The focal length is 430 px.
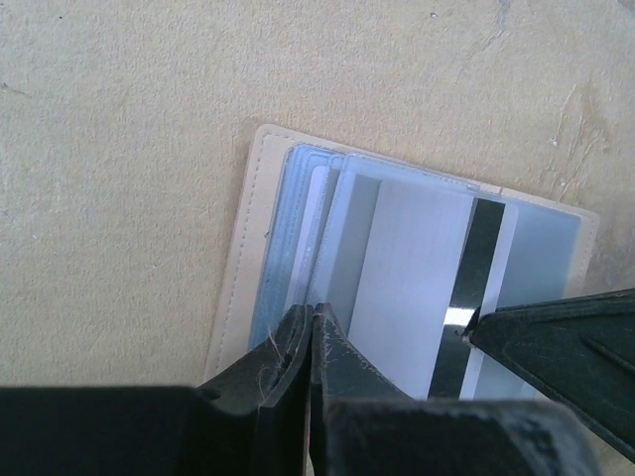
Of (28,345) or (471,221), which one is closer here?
(28,345)

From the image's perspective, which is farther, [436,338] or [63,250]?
[436,338]

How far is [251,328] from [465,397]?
95 mm

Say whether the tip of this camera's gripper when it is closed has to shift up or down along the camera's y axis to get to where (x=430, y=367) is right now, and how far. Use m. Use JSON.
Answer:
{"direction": "down", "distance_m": 0.026}

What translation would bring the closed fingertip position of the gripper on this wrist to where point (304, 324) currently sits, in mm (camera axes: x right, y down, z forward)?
(-2, -3, -30)

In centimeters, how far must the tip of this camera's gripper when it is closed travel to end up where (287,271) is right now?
1.9

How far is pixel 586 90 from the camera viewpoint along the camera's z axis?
19.5 cm

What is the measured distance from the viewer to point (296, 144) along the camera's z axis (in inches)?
6.18

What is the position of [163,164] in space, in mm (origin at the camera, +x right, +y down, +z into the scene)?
(-52, -25, 145)

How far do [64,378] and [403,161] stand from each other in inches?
5.62

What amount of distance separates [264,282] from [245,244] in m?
0.015

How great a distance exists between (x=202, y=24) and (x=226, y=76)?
0.018 metres

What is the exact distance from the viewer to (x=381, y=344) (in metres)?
0.164

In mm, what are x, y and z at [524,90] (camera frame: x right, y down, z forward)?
(92, -65, 185)

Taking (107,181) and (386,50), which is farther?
(386,50)

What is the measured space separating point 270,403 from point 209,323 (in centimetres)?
9.3

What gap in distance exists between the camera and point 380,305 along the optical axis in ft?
0.532

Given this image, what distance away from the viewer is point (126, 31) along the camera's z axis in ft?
0.456

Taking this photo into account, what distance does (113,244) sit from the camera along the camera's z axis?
0.142 m

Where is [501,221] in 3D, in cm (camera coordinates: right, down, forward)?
(7.6, -0.7, 17.2)

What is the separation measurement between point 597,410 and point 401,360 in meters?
0.068

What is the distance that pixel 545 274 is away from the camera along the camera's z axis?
191 millimetres

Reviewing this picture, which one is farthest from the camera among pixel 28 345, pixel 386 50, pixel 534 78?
pixel 534 78

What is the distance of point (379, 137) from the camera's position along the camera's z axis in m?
0.167

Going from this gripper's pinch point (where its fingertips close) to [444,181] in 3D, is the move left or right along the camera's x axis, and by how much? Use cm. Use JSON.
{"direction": "right", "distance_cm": 5.2}

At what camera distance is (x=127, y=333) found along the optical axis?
0.146 m

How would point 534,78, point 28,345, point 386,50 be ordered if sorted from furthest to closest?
point 534,78
point 386,50
point 28,345
